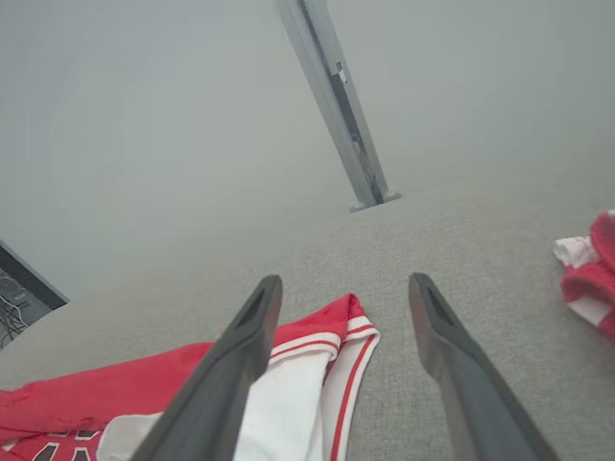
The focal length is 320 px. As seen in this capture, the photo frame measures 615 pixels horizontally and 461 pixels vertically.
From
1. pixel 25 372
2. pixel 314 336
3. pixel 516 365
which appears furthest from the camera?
pixel 25 372

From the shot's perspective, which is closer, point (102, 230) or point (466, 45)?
point (466, 45)

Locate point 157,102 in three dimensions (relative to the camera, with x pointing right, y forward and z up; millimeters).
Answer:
(-296, 683, 254)

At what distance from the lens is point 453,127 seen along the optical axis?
0.578 metres

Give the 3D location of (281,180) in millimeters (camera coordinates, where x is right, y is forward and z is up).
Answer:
(-55, 708, 108)

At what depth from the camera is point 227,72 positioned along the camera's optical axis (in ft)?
2.053

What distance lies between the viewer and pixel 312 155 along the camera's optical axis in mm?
668

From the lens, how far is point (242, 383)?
0.242ft

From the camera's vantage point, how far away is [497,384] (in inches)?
2.40

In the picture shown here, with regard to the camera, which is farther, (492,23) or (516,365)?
(492,23)

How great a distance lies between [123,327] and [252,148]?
42.1 cm

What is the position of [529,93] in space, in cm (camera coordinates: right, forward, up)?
(38.0, 51.8, 23.6)

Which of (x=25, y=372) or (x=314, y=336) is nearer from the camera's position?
(x=314, y=336)

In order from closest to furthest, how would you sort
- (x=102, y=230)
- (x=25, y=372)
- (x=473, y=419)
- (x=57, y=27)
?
(x=473, y=419) < (x=25, y=372) < (x=57, y=27) < (x=102, y=230)

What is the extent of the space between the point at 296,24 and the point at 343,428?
609mm

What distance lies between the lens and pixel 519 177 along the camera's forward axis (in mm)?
301

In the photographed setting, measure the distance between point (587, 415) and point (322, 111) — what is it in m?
0.598

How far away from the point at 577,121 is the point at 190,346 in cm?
69.0

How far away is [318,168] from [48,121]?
60.2 cm

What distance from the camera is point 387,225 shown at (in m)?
0.332

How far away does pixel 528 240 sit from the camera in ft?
0.724

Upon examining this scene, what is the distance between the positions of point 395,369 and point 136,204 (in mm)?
802

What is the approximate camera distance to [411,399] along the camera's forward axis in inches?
6.42
